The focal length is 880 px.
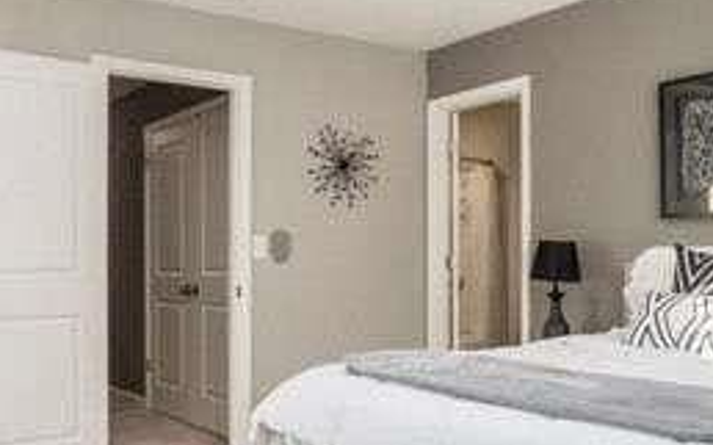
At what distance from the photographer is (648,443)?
1861 millimetres

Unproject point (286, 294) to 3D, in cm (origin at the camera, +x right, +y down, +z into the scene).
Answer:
(-41, 41, 503)

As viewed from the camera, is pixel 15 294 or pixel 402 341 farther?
pixel 402 341

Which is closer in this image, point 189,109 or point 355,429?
point 355,429

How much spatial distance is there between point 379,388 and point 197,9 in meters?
2.83

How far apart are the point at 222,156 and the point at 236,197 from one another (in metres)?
0.51

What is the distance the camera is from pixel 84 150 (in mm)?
4269

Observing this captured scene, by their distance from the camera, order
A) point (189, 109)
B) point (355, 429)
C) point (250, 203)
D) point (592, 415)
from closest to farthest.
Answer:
1. point (592, 415)
2. point (355, 429)
3. point (250, 203)
4. point (189, 109)

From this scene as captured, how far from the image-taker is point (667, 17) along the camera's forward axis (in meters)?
4.23

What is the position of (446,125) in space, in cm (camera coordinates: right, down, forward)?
(57, -62, 560)

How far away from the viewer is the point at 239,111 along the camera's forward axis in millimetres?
4884

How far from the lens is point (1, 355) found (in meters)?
4.01

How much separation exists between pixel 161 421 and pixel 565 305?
9.25ft

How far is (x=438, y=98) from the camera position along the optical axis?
5.58 meters

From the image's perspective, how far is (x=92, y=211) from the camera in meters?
4.29

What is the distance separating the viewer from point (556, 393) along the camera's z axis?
2.22m

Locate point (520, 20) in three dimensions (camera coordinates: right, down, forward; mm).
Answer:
(929, -1145, 5001)

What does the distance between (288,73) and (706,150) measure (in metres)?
2.30

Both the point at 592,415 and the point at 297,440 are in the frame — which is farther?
the point at 297,440

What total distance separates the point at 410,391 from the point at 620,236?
7.45ft

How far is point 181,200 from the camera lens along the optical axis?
593 cm

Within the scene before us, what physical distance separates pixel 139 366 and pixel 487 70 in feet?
11.3

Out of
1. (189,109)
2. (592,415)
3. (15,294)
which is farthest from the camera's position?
(189,109)
